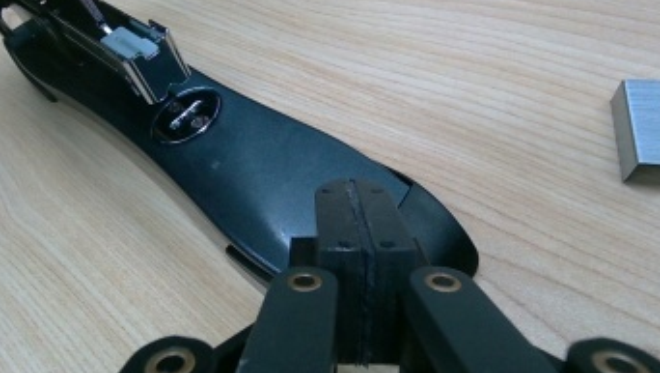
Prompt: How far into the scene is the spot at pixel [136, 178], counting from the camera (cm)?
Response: Looks like 16 centimetres.

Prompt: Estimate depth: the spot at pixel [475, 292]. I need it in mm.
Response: Approximately 67 millimetres.

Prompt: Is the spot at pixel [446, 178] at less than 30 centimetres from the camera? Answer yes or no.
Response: Yes.

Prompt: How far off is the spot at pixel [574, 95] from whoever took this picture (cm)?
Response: That's 15 centimetres.

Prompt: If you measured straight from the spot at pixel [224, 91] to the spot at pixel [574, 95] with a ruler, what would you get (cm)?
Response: ~12 centimetres

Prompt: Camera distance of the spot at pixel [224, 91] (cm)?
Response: 15 centimetres, roughly.

